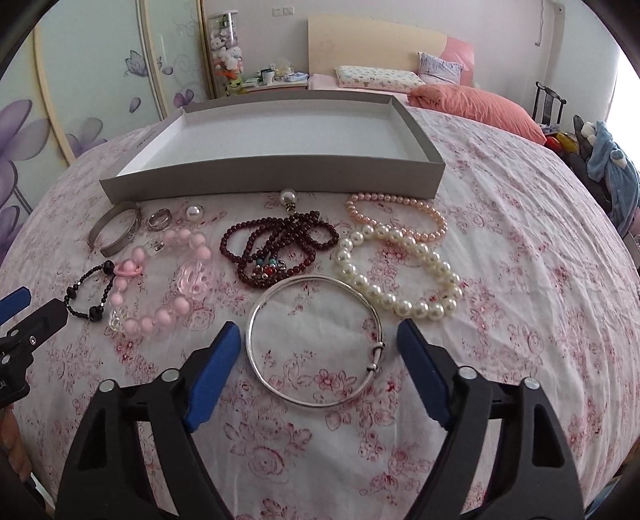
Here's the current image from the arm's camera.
Is the distance from the camera to point (191, 209) greater than the distance to point (510, 357)? True or false? true
Is the distance from the camera to point (343, 91) greater than the distance to point (374, 163)? True or false? true
Is the distance from the camera to point (209, 237) greater than the distance to point (232, 143)? True or false? false
How far apart, point to point, are point (374, 163) and point (191, 209)? 13.9 centimetres
What is the Euclidean distance between point (510, 357) and point (232, 143)? 32.3 centimetres
